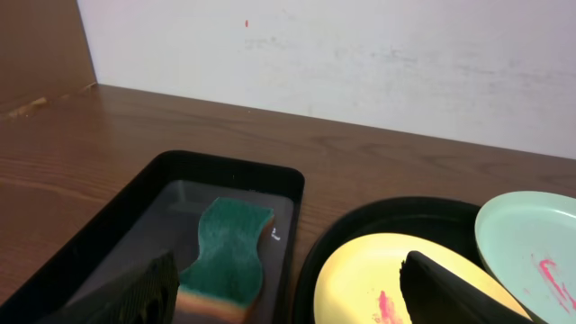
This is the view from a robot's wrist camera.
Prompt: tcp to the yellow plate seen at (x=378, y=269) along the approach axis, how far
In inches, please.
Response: 5.6in.

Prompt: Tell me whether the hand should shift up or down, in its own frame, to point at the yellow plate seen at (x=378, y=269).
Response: Down.

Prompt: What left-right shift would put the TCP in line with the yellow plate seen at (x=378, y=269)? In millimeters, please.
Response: 88mm right.

